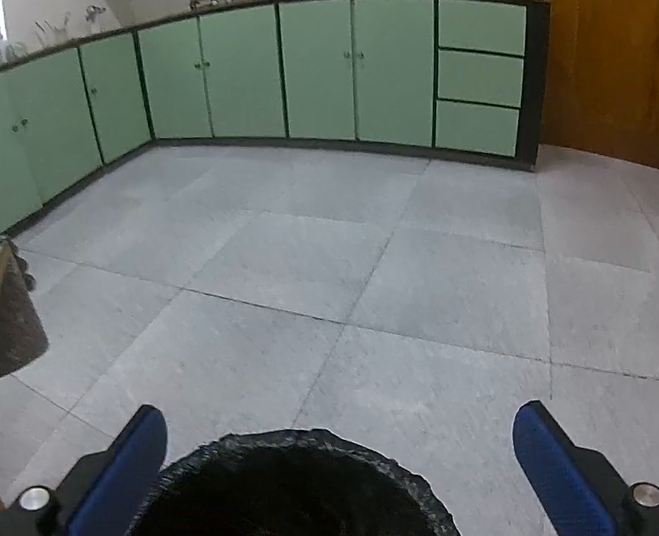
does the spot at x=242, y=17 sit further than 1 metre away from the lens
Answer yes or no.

yes

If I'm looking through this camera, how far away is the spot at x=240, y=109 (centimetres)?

About 215.6 centimetres.

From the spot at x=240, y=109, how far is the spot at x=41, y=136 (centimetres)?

I get 105.7 centimetres.

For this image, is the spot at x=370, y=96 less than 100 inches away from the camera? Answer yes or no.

yes

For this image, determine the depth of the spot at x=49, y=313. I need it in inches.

About 45.0 inches.

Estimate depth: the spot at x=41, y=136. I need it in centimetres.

Roughly 168.0 centimetres from the viewpoint.

